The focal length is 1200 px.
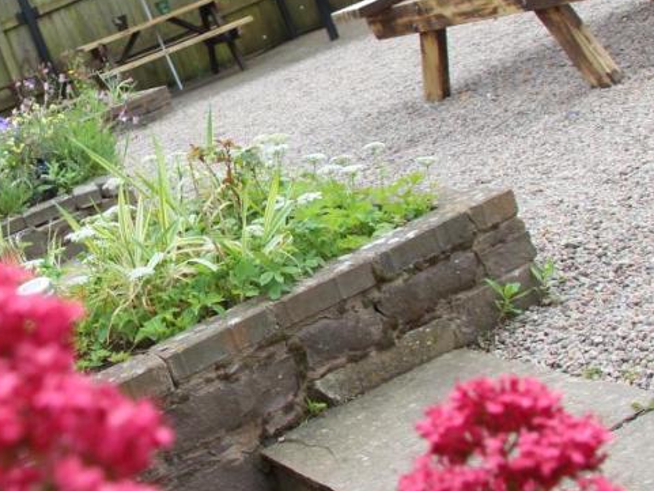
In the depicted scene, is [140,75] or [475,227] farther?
[140,75]

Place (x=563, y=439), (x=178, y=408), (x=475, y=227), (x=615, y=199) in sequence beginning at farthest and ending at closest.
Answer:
1. (x=615, y=199)
2. (x=475, y=227)
3. (x=178, y=408)
4. (x=563, y=439)

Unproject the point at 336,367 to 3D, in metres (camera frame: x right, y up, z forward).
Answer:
(0.02, -0.31, 3.10)

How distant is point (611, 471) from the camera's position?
91.9 inches

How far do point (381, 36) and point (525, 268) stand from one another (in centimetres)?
371

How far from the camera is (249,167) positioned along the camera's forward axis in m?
4.07

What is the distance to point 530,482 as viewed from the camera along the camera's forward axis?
117 centimetres

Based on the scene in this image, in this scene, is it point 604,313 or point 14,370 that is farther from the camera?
point 604,313

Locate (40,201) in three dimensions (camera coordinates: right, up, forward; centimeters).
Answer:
(-160, 24, 658)

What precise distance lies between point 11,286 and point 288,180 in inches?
126

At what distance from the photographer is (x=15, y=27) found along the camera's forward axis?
45.1 ft

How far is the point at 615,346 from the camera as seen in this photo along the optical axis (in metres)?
3.13

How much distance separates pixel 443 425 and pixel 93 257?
2.44m

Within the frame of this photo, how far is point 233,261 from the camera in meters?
3.23

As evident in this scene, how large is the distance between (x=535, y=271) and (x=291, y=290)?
0.82 metres

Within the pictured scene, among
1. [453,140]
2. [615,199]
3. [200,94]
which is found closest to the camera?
[615,199]

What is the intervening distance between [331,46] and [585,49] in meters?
6.50

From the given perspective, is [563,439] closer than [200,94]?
Yes

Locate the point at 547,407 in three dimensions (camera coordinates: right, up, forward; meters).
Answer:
(0.20, -0.15, 1.19)

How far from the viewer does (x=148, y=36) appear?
14.0m

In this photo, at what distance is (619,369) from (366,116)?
4402mm

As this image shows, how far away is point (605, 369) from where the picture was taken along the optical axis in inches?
119

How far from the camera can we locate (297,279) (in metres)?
3.15
